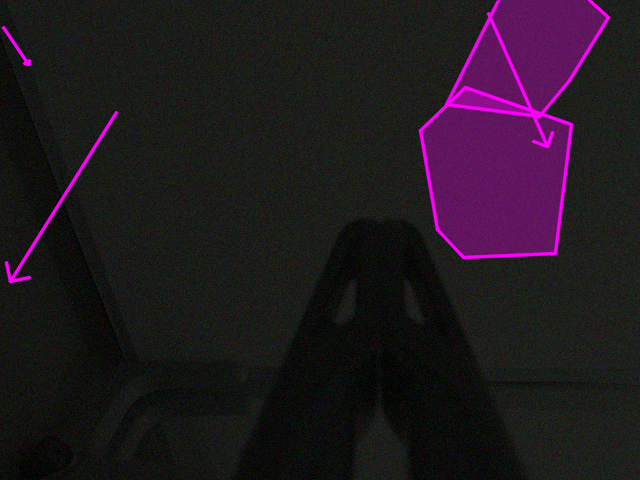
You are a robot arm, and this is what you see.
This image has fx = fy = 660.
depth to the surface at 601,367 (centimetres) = 88.0
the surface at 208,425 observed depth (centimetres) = 106.1
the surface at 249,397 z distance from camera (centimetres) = 99.6
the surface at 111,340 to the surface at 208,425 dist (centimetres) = 20.2
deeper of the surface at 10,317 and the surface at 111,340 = surface at 111,340
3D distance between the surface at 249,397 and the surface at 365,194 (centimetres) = 40.0
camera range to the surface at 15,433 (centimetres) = 83.5
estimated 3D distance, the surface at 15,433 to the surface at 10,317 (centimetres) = 14.5
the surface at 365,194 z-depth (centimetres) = 76.3
